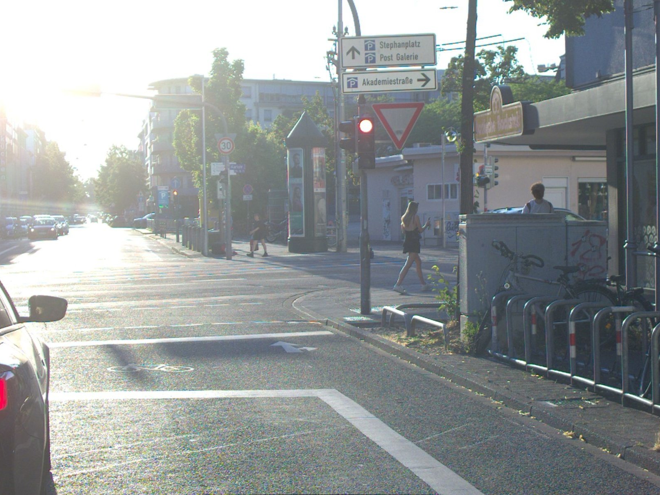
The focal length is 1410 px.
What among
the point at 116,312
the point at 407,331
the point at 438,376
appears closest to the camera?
the point at 438,376

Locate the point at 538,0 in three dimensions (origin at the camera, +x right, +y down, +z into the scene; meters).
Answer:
(2.36, -2.78, 16.04)

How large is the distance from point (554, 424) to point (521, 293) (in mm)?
4245

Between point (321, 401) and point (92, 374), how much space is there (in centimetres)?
301

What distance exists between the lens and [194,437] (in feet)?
33.1

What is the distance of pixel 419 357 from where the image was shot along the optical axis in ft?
50.7

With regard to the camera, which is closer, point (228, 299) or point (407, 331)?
point (407, 331)

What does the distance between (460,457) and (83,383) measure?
16.8ft

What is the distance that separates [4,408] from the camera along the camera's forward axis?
4.88 m

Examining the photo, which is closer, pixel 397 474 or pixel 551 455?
pixel 397 474

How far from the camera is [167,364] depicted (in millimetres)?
15034

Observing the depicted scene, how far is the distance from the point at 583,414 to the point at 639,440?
3.72 feet

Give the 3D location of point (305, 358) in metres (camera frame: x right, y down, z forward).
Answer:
(-0.27, 1.24, 15.81)

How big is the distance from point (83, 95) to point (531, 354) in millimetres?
34532

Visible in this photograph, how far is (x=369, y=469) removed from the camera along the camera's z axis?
29.0 feet

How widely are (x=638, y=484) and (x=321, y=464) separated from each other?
1947mm

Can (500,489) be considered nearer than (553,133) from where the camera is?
Yes

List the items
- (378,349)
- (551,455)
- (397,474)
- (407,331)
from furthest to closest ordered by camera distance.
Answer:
1. (407,331)
2. (378,349)
3. (551,455)
4. (397,474)

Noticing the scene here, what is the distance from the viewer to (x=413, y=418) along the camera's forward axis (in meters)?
11.2

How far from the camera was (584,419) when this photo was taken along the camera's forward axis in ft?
34.7

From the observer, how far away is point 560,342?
1515 centimetres

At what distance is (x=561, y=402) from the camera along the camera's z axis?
449 inches

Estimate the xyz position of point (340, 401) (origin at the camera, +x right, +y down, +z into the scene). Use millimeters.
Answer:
(94, 1320, 12159)
